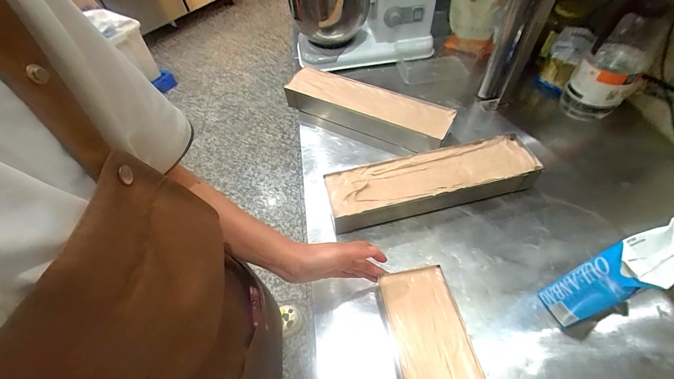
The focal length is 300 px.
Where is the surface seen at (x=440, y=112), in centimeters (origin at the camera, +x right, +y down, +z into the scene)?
(22.9, -17.0, 67.3)

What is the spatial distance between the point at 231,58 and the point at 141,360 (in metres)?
2.797

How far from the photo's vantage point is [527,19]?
0.653 metres

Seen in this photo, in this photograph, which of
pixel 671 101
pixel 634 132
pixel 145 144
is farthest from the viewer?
pixel 634 132

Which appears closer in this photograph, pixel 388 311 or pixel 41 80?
pixel 41 80

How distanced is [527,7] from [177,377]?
0.850m

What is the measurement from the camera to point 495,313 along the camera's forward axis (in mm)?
484

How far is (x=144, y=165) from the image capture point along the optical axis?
0.242m

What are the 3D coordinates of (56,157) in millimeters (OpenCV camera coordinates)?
(-172, -19, 186)

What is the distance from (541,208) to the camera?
592mm

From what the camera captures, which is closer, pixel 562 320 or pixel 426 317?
pixel 426 317

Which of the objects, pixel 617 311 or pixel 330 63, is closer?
pixel 617 311

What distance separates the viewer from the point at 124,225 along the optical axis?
0.200 meters

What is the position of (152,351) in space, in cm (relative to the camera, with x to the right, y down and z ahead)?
(-13.4, 11.8, 22.2)

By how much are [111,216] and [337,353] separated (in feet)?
1.289

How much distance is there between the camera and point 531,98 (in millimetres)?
850

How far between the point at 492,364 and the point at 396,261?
0.200m

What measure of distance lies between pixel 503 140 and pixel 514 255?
0.234 metres

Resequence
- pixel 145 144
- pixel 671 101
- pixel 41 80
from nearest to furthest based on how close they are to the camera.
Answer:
1. pixel 41 80
2. pixel 145 144
3. pixel 671 101

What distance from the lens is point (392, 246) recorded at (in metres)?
0.562

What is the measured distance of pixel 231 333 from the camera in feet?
1.184

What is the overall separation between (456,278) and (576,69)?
22.53 inches

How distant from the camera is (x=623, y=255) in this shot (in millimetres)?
331
